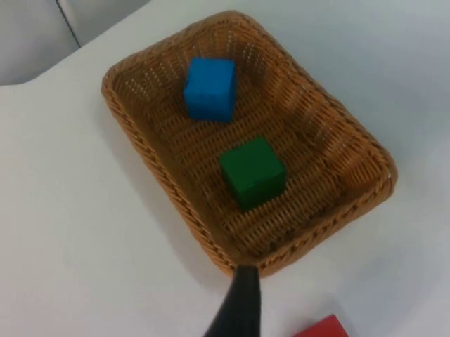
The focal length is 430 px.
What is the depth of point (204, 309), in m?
0.42
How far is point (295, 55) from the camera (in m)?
0.56
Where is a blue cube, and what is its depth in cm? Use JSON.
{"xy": [209, 89], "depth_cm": 46.6}
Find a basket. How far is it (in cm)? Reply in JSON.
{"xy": [342, 173], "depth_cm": 45.6}
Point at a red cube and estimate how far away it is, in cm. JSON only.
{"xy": [328, 326], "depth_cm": 35.9}
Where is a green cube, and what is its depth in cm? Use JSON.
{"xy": [254, 172], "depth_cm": 41.5}
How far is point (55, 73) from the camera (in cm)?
57.2
